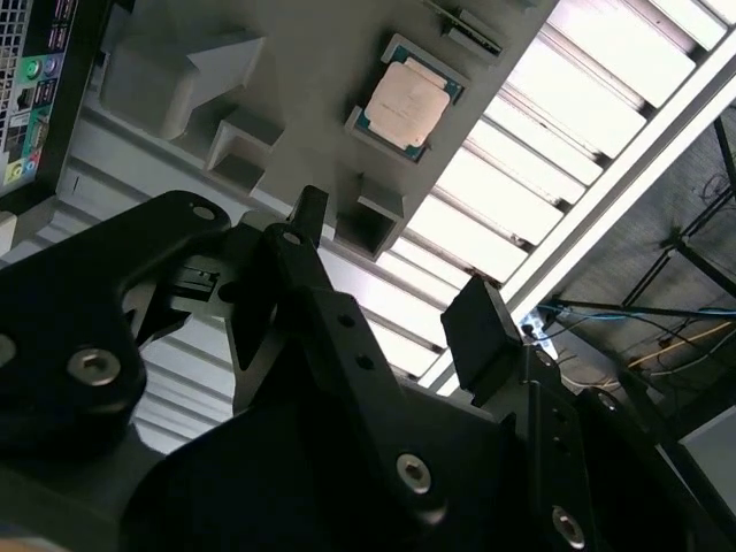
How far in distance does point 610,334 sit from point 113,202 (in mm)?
1425

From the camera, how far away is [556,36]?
0.28 m

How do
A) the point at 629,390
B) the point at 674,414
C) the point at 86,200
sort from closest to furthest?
the point at 86,200 < the point at 629,390 < the point at 674,414

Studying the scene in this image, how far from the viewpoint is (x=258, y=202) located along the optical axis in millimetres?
338

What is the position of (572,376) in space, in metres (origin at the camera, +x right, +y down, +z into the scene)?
(0.671, 0.336, 1.475)

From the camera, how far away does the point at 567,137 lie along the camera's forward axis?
309 mm

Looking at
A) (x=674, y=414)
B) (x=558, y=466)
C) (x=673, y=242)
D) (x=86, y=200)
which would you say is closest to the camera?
(x=558, y=466)

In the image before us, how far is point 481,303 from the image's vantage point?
0.458ft

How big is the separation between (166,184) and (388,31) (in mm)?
189

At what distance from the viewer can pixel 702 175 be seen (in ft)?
3.74

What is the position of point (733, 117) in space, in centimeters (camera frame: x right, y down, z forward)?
(87.0, -36.9, 106.8)

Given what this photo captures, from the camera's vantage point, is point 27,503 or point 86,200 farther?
point 86,200

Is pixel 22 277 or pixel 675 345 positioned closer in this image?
pixel 22 277

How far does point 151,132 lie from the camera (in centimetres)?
17.1

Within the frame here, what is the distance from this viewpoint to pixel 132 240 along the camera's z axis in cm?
8.5

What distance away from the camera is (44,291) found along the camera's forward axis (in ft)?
0.22

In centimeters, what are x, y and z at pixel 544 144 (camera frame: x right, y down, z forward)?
(12.3, -8.9, 31.2)

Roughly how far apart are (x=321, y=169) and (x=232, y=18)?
105 mm

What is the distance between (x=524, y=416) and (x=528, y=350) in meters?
0.03

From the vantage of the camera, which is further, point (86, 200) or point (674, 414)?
point (674, 414)

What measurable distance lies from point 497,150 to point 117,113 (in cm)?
23.6

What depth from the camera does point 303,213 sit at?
130mm

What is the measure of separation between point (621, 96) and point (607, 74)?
1.8cm
